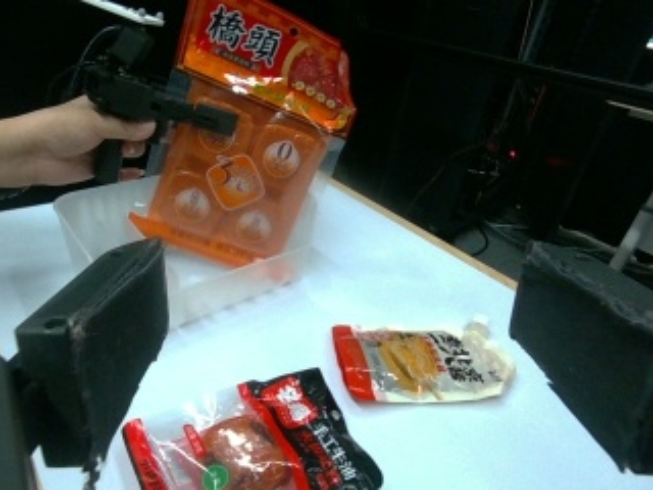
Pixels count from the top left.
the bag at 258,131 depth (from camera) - 43.4 cm.
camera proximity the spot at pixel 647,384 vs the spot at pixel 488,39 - The spot at pixel 647,384.
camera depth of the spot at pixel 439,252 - 60.3 cm.
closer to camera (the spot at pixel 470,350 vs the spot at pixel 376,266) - The spot at pixel 470,350.
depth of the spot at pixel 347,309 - 47.3 cm.
